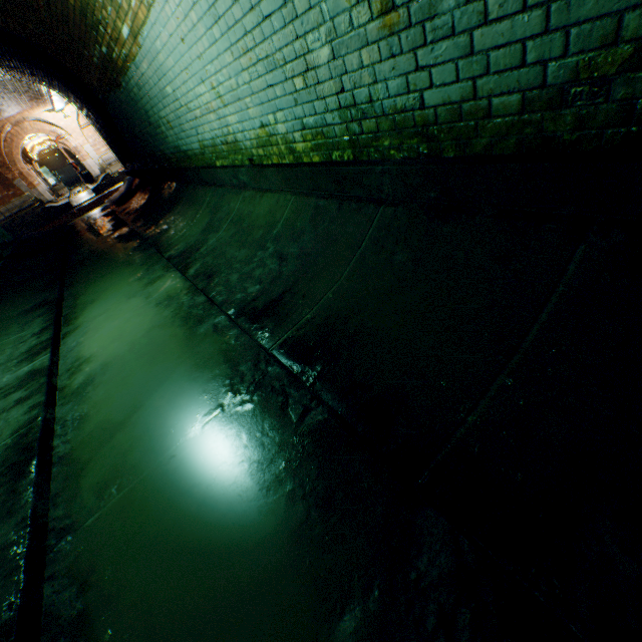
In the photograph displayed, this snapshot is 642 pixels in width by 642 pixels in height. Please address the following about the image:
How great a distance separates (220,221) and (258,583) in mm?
4073

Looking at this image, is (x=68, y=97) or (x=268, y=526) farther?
(x=68, y=97)

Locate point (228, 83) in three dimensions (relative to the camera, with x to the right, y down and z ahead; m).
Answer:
(-0.93, -2.37, 3.21)

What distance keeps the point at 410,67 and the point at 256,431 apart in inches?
86.5

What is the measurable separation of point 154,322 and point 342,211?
2.31 m

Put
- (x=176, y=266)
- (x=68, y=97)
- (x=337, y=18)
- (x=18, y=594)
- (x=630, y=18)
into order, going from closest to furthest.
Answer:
(x=630, y=18), (x=18, y=594), (x=337, y=18), (x=176, y=266), (x=68, y=97)

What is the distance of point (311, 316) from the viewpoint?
2234mm

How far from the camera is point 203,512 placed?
1.63 m

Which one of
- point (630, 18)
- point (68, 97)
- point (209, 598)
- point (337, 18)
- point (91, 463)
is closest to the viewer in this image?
point (630, 18)

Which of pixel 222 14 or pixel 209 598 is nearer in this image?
pixel 209 598

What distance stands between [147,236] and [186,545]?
567cm

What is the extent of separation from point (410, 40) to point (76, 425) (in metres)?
3.47

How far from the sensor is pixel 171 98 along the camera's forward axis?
460 cm

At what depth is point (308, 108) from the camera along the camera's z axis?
2.56m

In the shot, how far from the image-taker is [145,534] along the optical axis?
65.3 inches

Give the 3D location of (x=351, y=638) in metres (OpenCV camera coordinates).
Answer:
(0.10, 1.08, 1.09)

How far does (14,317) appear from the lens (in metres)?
4.98

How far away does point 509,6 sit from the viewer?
1.28 meters

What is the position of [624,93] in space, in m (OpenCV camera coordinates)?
(1.13, -0.85, 1.20)

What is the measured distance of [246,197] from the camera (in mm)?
4062

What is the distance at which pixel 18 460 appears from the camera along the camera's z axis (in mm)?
2307

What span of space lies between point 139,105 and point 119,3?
2382 mm
